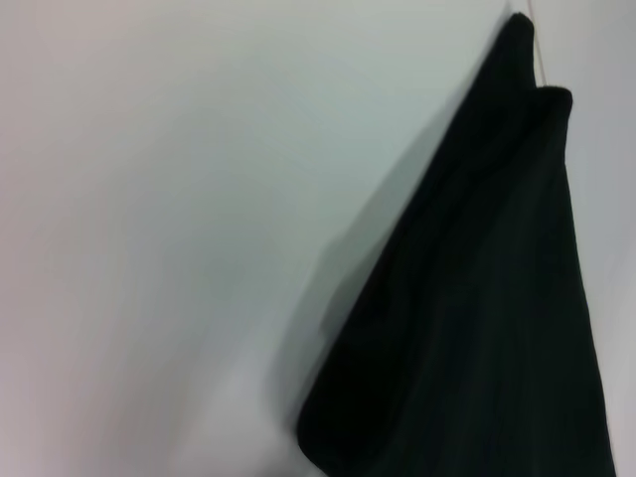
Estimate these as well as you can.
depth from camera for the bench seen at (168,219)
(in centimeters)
Roughly 13.6 cm.
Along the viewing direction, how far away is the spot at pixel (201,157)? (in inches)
Approximately 5.6 in.
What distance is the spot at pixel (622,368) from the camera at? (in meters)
Depth: 0.597 m.
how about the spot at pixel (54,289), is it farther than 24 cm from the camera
No.
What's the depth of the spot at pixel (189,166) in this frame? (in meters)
I'd estimate 0.140 m.
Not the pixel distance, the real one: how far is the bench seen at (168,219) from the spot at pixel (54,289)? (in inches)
My estimate is 1.2 in.
